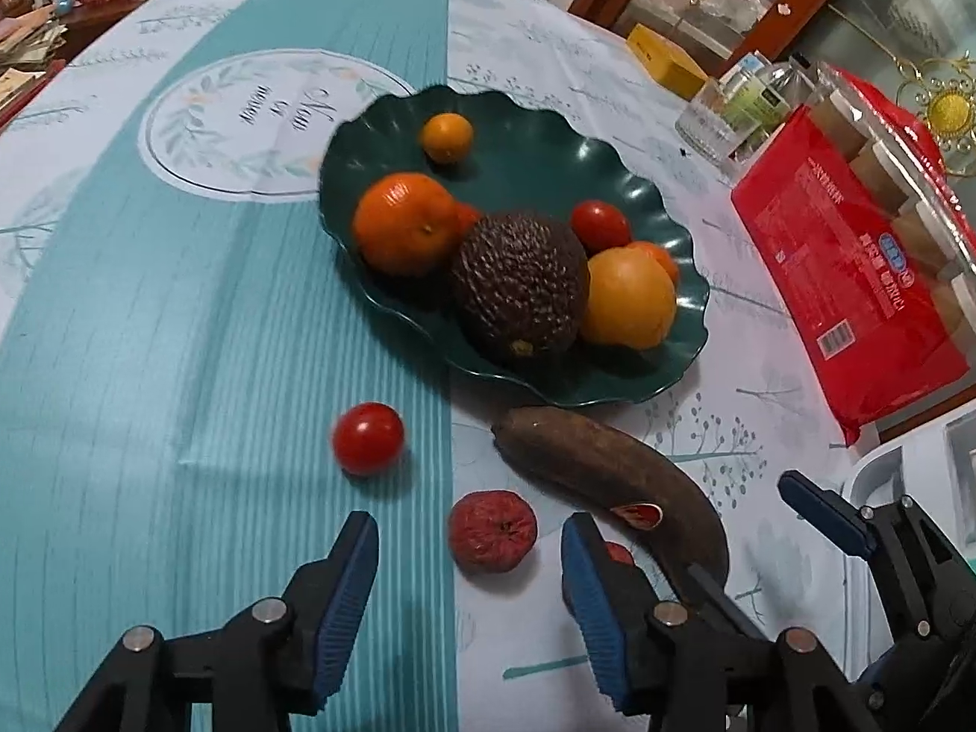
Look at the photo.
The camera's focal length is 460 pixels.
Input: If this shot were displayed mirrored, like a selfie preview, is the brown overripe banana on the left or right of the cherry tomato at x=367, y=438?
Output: left
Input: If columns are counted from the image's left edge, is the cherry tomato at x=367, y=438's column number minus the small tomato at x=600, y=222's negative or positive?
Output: negative
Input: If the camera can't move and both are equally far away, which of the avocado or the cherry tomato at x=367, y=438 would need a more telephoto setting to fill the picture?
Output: the cherry tomato
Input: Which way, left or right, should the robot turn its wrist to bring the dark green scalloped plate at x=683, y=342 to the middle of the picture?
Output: right
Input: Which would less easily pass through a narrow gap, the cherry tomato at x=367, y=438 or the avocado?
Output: the avocado
